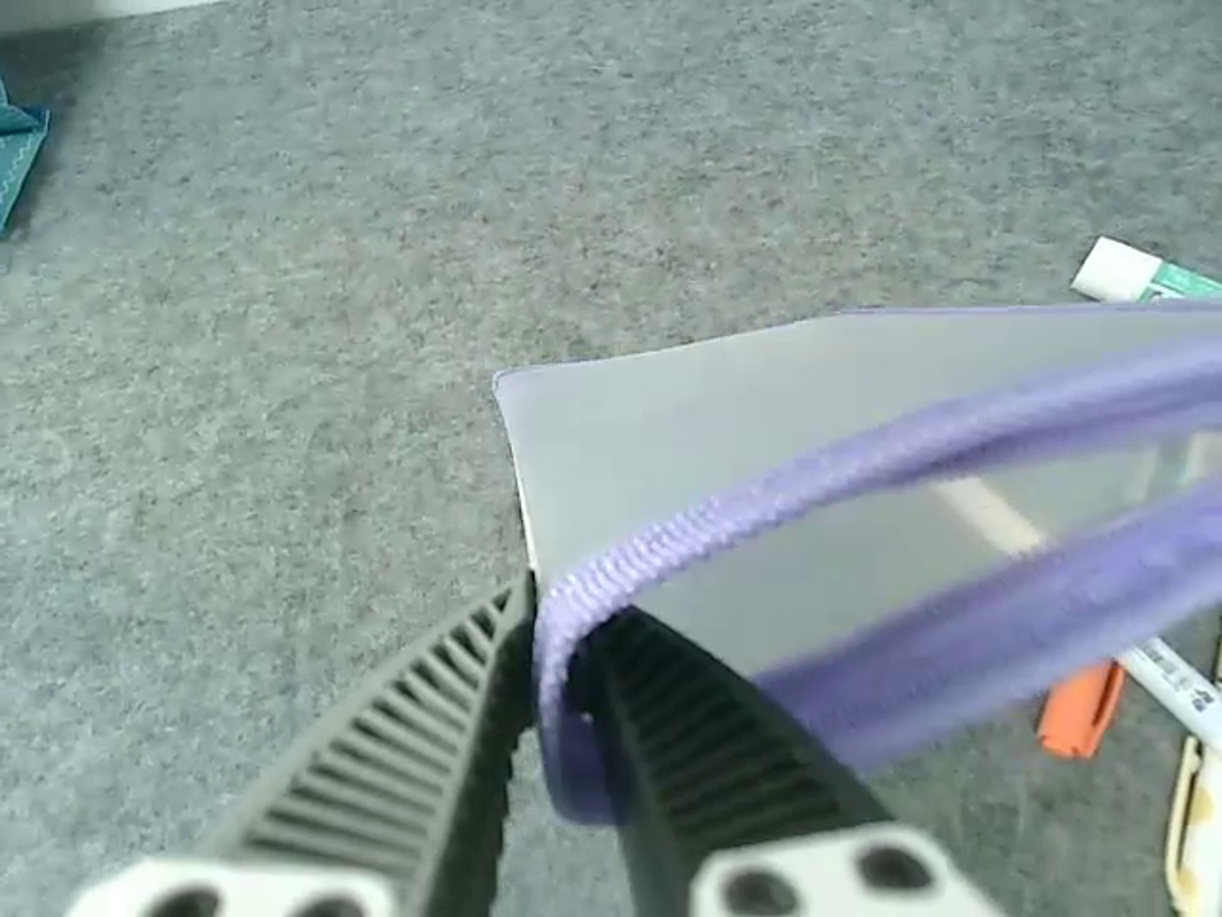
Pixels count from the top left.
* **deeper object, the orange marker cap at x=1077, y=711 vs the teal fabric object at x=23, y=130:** the teal fabric object
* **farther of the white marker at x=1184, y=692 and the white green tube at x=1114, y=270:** the white green tube
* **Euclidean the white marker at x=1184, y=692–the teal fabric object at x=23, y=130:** 0.496 meters
